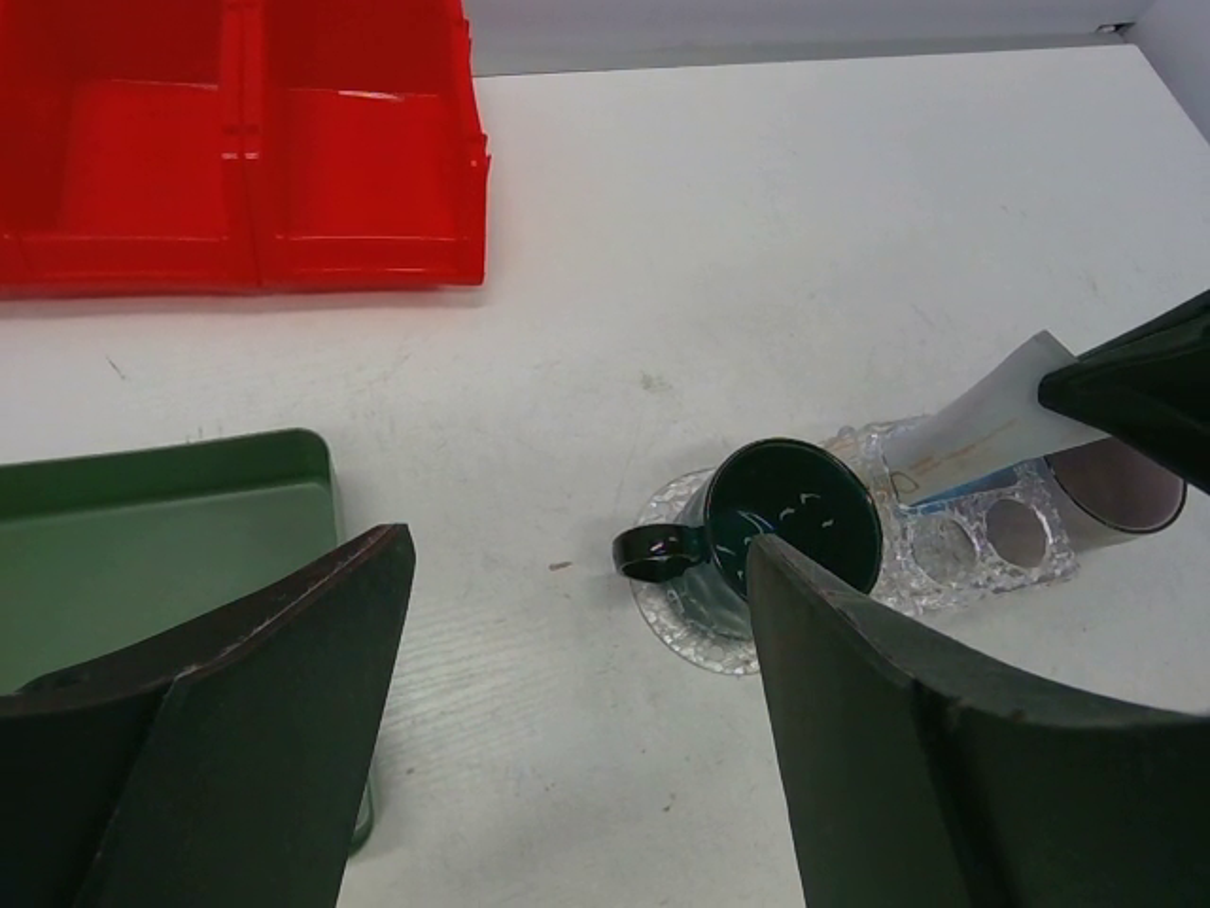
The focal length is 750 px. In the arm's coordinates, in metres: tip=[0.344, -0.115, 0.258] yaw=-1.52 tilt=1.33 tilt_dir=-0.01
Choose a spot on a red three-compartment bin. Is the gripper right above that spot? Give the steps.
Red three-compartment bin: at (199, 146)
Spot straight below the gripper: (485, 702)
Error right in the image ≈ -0.198 m
Error up in the image ≈ 0.312 m
Image right, in the arm's axes = (cos(yaw), sin(yaw)) = (cos(-1.52), sin(-1.52)) = (0.051, -0.999)
Image up, in the arm's axes = (-sin(yaw), cos(yaw)) = (0.999, 0.051)
Move = error right · image right + error up · image up = -0.198 · (0.051, -0.999) + 0.312 · (0.999, 0.051) = (0.302, 0.214) m
Target = tip + move = (0.344, -0.115) + (0.302, 0.214) = (0.646, 0.099) m
Distance to move = √(0.302² + 0.214²) = 0.370 m
Lined up (within 0.02 m)? 0.370 ≥ 0.02, so no
